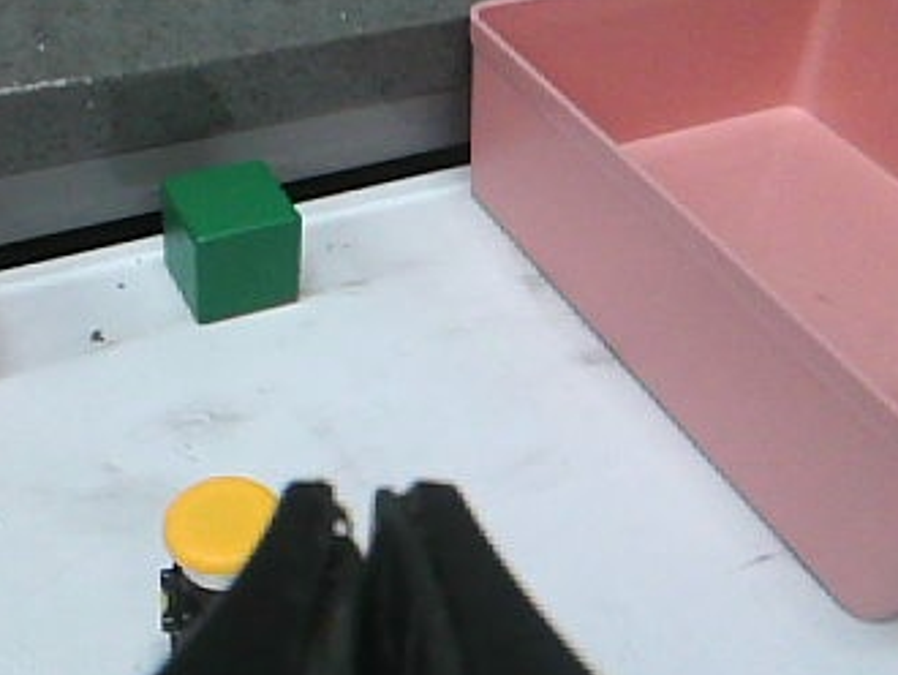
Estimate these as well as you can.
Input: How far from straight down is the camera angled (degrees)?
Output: 49°
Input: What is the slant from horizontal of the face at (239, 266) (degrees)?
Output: 89°
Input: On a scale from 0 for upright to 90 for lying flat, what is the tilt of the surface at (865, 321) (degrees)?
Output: 88°
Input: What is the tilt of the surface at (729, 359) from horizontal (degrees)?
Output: 87°
